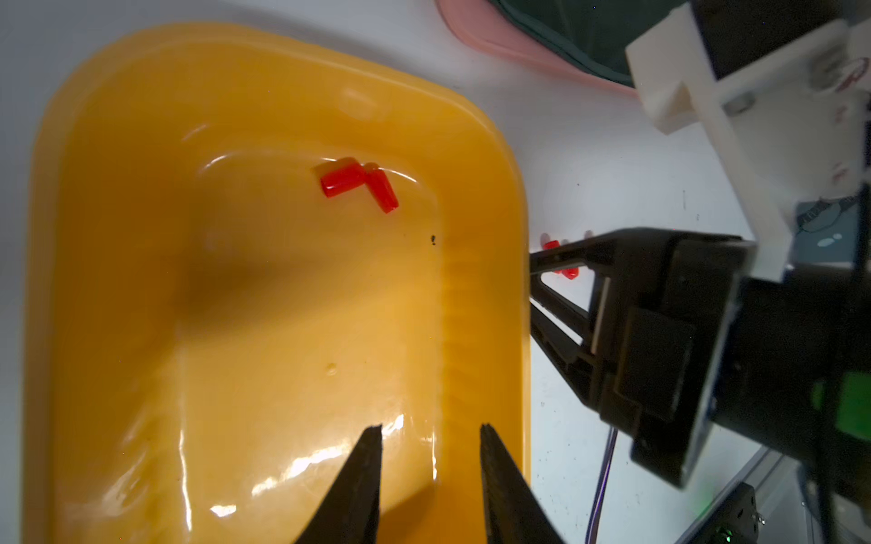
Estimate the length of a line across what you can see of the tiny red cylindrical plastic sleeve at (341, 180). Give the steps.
Actual size ≈ 2.5 cm
Edge pixels: (322, 188), (365, 171)
Size in the image = √((365 − 322)² + (188 − 171)²) = 46 px
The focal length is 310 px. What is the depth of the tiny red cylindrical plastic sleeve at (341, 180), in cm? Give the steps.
Distance = focal length × actual size ÷ size in the image = 310 × 2.5 ÷ 46 = 16.8 cm
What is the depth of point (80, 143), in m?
0.083
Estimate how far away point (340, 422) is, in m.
0.167
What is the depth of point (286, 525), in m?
0.154
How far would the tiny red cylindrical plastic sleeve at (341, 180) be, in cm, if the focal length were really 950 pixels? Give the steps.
Distance = focal length × actual size ÷ size in the image = 950 × 2.5 ÷ 46 = 51.6 cm
